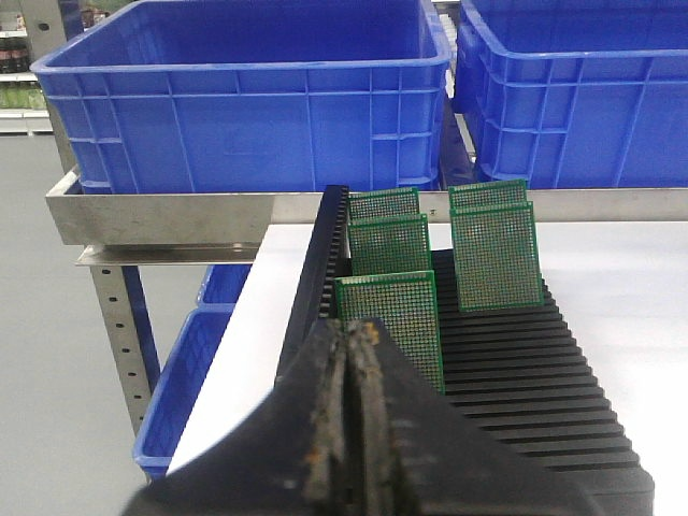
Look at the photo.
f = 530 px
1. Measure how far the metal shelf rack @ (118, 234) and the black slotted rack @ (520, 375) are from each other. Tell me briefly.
Roughly 49 centimetres.
